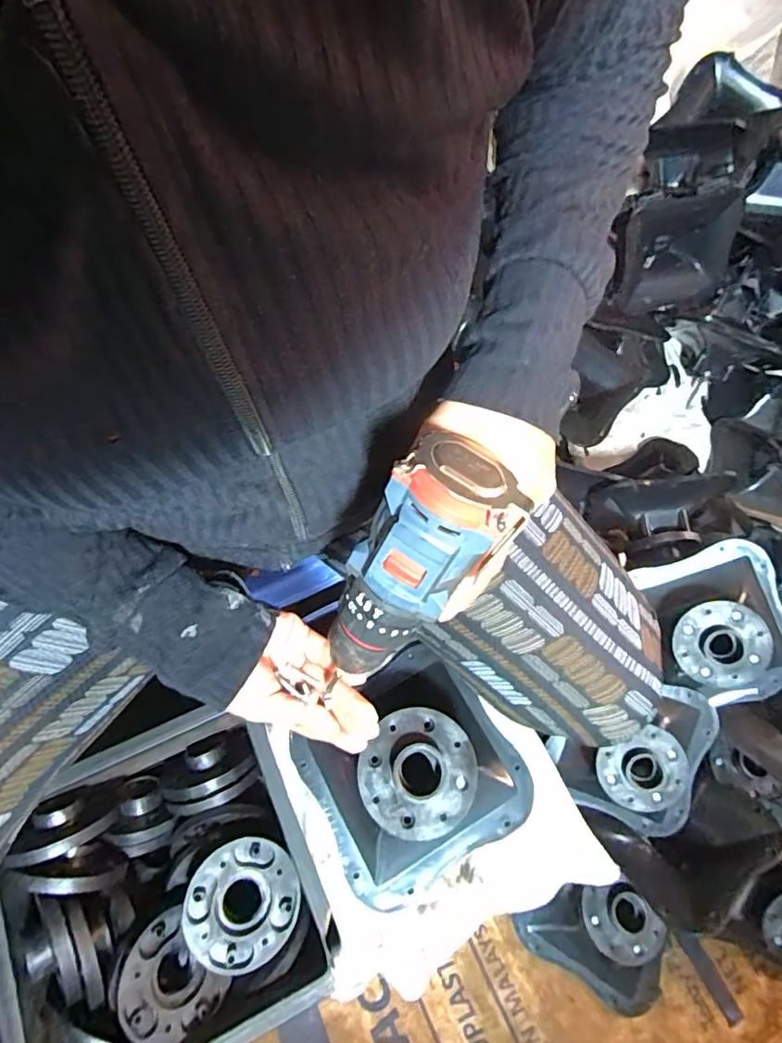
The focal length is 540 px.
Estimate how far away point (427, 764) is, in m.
0.42
